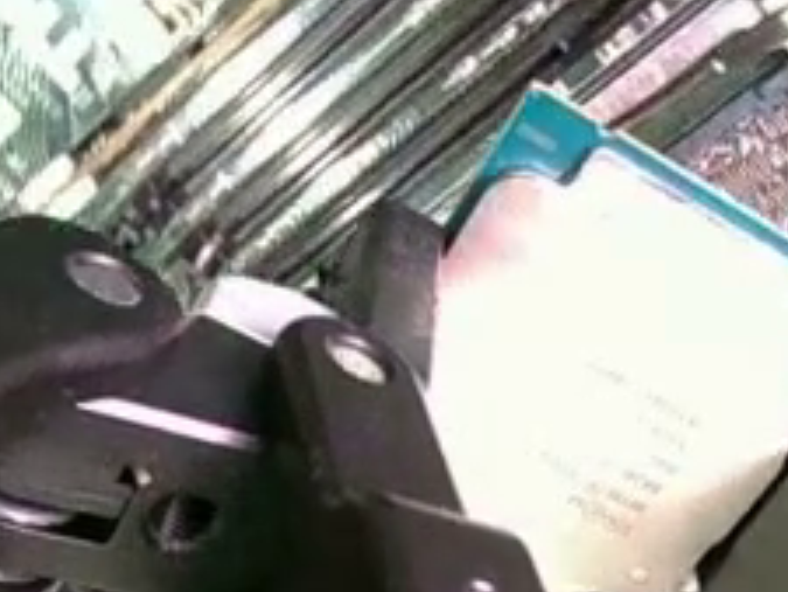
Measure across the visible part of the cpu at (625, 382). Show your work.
Physical span ≈ 4.4 cm
Opposite edges: (449, 245), (761, 488)
Apparent span = √((761 − 449)² + (488 − 245)²) = 395 px
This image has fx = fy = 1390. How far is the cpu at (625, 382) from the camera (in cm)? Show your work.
Depth = focal length × physical span / apparent span = 1390 × 4.4 / 395 = 15.5 cm
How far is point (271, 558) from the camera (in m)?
0.112
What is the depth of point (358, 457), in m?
0.101
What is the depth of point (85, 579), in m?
0.108
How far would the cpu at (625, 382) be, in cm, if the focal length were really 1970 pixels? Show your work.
Depth = focal length × physical span / apparent span = 1970 × 4.4 / 395 = 21.9 cm
